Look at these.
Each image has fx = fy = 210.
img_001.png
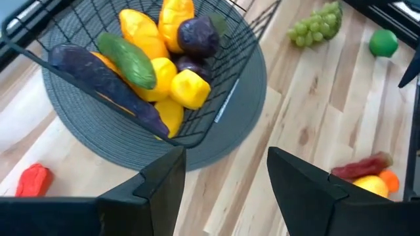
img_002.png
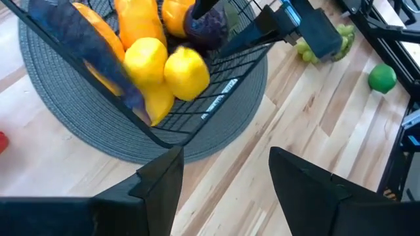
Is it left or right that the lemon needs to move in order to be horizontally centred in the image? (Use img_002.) Right
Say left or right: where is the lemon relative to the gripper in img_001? Right
